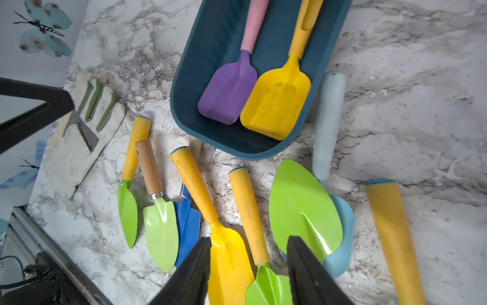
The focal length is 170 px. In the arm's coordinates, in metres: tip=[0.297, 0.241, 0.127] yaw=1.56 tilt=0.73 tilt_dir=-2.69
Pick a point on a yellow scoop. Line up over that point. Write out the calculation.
Yellow scoop: pixel (271, 111)
Spot straight below the gripper: (279, 217)
Gap right in the image ≈ -0.006 m
Gap up in the image ≈ 0.116 m
Image right, in the arm's axes = (cos(yaw), sin(yaw)) = (cos(1.56), sin(1.56)) = (0.011, 1.000)
Image up, in the arm's axes = (-sin(yaw), cos(yaw)) = (-1.000, 0.011)
Move = gap right * image right + gap up * image up = -0.006 * (0.011, 1.000) + 0.116 * (-1.000, 0.011) = (-0.116, -0.005) m
New position = tip + move = (0.297, 0.241) + (-0.116, -0.005) = (0.181, 0.236) m
Length of the move = sqrt((-0.116)^2 + (-0.005)^2) = 0.116 m
Lined up before moving (within 0.02 m)? 0.116 >= 0.02, so no
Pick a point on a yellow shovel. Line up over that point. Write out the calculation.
Yellow shovel: pixel (230, 270)
Spot straight below the gripper: (279, 217)
Gap right in the image ≈ -0.065 m
Gap up in the image ≈ -0.068 m
Image right, in the arm's axes = (cos(yaw), sin(yaw)) = (cos(1.56), sin(1.56)) = (0.011, 1.000)
Image up, in the arm's axes = (-sin(yaw), cos(yaw)) = (-1.000, 0.011)
Move = gap right * image right + gap up * image up = -0.065 * (0.011, 1.000) + (-0.068) * (-1.000, 0.011) = (0.067, -0.066) m
New position = tip + move = (0.297, 0.241) + (0.067, -0.066) = (0.364, 0.175) m
Length of the move = sqrt(0.067^2 + (-0.066)^2) = 0.094 m
Lined up before moving (within 0.02 m)? 0.094 >= 0.02, so no
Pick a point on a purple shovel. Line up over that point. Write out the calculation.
Purple shovel: pixel (227, 92)
Spot straight below the gripper: (279, 217)
Gap right in the image ≈ -0.070 m
Gap up in the image ≈ 0.152 m
Image right, in the arm's axes = (cos(yaw), sin(yaw)) = (cos(1.56), sin(1.56)) = (0.011, 1.000)
Image up, in the arm's axes = (-sin(yaw), cos(yaw)) = (-1.000, 0.011)
Move = gap right * image right + gap up * image up = -0.070 * (0.011, 1.000) + 0.152 * (-1.000, 0.011) = (-0.153, -0.068) m
New position = tip + move = (0.297, 0.241) + (-0.153, -0.068) = (0.144, 0.173) m
Length of the move = sqrt((-0.153)^2 + (-0.068)^2) = 0.167 m
Lined up before moving (within 0.02 m)? 0.167 >= 0.02, so no
